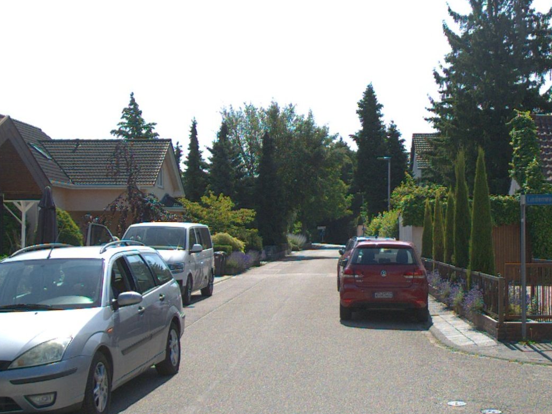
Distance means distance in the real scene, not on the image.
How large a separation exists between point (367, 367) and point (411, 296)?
5679mm

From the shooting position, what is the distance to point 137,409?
7984mm

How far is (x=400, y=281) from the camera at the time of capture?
1586 centimetres

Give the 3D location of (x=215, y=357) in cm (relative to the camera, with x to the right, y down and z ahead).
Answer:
(-81, 191, 1141)

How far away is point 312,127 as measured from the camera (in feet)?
220

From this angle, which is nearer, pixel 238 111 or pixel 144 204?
pixel 144 204

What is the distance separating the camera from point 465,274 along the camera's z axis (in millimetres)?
16684

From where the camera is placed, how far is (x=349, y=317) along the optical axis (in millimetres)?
16486

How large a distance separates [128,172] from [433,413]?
30.0 meters

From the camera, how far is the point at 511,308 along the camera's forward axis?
43.8ft

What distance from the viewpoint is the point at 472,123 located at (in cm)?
5241

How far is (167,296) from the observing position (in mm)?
9752

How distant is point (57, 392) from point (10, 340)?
0.59m

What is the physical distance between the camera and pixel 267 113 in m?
64.0

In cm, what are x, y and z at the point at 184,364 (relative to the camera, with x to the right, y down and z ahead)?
(-109, 181, 1032)

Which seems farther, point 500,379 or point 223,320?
point 223,320

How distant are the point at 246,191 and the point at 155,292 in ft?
168

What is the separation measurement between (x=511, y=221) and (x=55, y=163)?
26.6 m

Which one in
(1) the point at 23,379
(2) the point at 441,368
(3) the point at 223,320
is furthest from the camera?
(3) the point at 223,320

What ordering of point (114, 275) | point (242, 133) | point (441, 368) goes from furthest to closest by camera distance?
point (242, 133) → point (441, 368) → point (114, 275)

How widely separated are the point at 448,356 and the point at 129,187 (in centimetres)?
3355

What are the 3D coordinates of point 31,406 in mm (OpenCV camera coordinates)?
(-2067, 1611, 7365)

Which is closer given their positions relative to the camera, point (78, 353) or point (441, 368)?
point (78, 353)
